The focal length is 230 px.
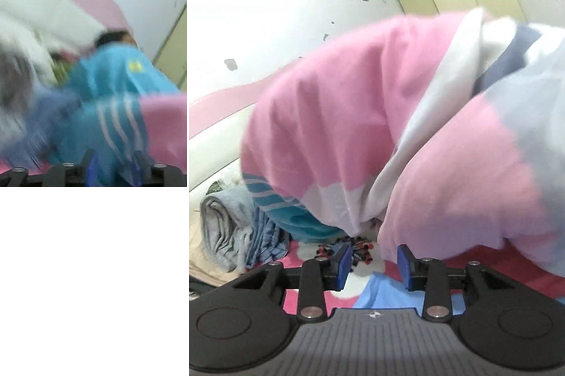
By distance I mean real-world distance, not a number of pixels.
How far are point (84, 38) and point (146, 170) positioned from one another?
1074mm

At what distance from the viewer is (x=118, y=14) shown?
1.327 m

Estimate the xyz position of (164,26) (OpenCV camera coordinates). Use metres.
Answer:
(0.645, -0.630, 1.963)

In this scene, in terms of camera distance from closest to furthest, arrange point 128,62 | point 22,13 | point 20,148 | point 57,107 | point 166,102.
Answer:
point 166,102
point 20,148
point 57,107
point 128,62
point 22,13

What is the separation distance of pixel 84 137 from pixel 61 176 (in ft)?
1.111

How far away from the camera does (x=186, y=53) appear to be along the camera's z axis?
2026mm

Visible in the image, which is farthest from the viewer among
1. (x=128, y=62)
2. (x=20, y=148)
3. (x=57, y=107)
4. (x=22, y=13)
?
(x=22, y=13)

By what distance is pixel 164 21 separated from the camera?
6.312 ft

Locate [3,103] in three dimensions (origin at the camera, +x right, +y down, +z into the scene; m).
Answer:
(-0.177, 0.019, 0.421)

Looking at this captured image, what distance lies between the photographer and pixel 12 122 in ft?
1.338

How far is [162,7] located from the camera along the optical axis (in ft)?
5.778

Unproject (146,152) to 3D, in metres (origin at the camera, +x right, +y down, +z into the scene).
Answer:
(0.091, 0.104, 0.382)

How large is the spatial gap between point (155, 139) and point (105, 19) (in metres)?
1.003

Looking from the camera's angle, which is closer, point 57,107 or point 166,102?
point 166,102

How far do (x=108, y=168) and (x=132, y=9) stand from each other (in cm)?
130.7

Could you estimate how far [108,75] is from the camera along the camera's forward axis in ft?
1.762

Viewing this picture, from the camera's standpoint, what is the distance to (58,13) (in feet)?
3.060

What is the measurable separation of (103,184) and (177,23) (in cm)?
204.3

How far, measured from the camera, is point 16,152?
0.406 meters

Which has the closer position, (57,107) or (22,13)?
(57,107)

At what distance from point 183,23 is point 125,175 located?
2.033 metres

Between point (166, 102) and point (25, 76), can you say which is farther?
point (25, 76)

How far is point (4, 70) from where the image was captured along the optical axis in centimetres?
40.8
